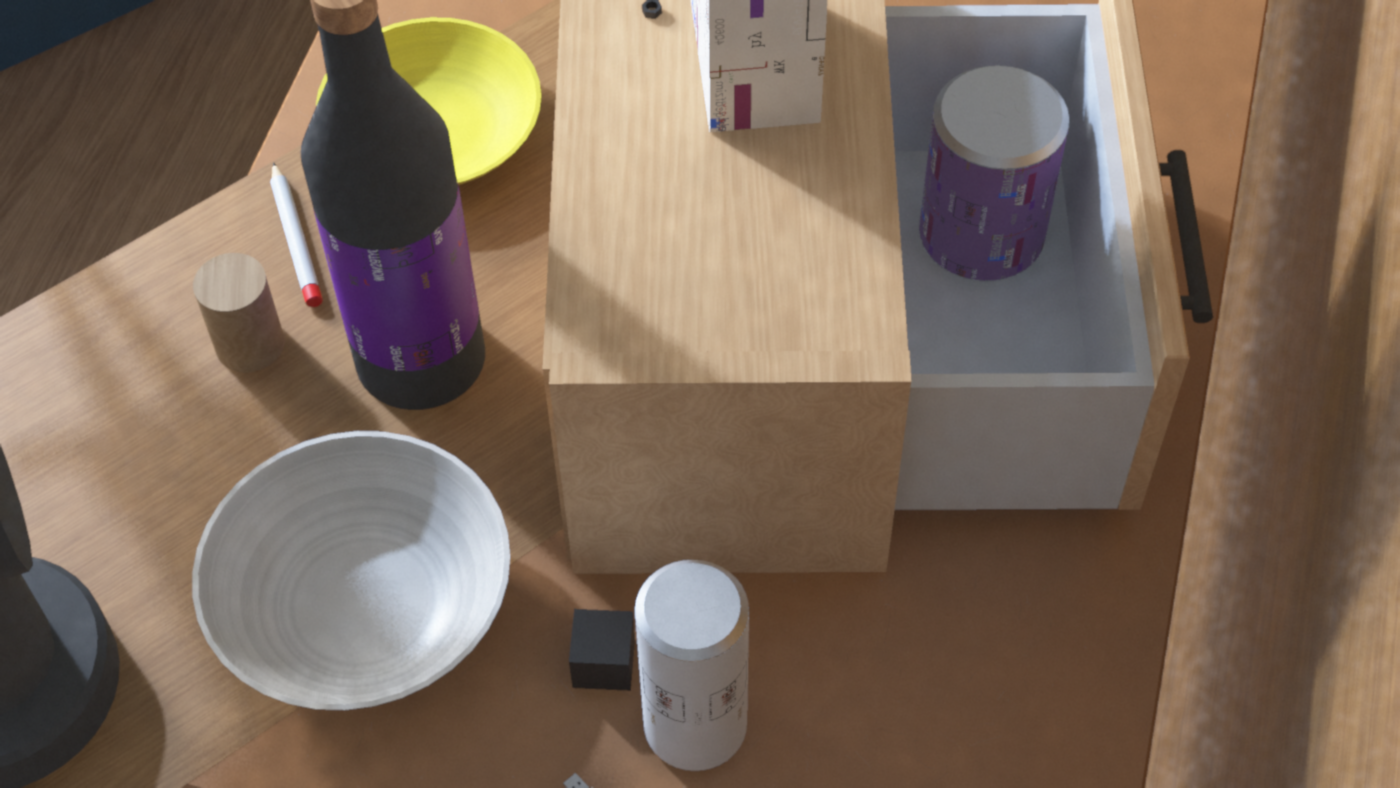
Prompt: Camera-to-block near (602, 649) range?
Response: Around 107.7 centimeters

Prompt: From this vantage point, how far off is point (513, 752)?
Response: Around 107.9 centimeters

Prompt: Say the depth of the can near (992, 172).
Response: Around 113.0 centimeters

Prompt: Of point (757, 189) and point (0, 329), which sits deeper in the scene?
Response: Point (0, 329)

